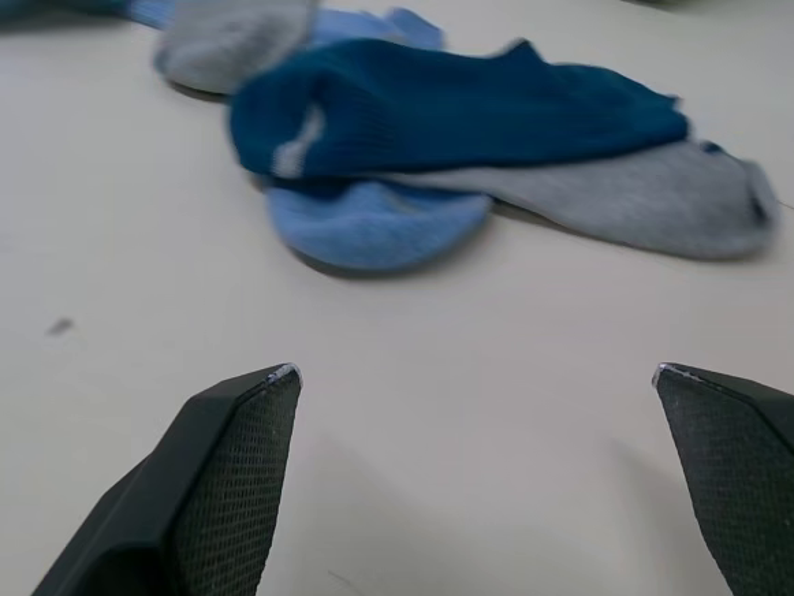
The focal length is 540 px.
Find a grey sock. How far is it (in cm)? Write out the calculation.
Location: (216, 41)
Endpoints: (159, 47), (298, 47)
Apparent span = 298 - 159 = 139 px
True span ≈ 6.9 cm
Distance = focal length · true span / apparent span = 540 · 6.9 / 139 = 26.8 cm
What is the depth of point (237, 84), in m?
0.243
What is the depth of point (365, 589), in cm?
10.2
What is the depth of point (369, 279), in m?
0.172
